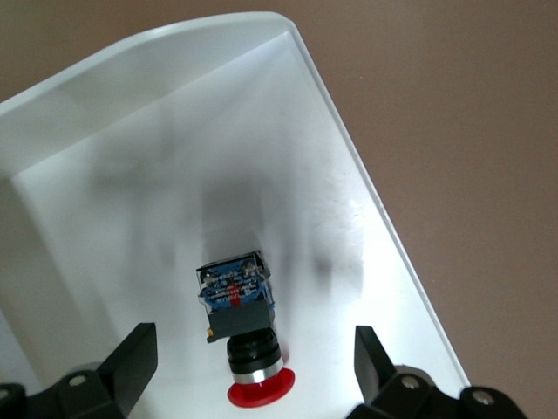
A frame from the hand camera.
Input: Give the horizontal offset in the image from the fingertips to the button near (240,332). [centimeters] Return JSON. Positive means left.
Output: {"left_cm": 1.1}
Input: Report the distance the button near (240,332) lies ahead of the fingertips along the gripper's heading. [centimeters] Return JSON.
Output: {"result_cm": 1.7}
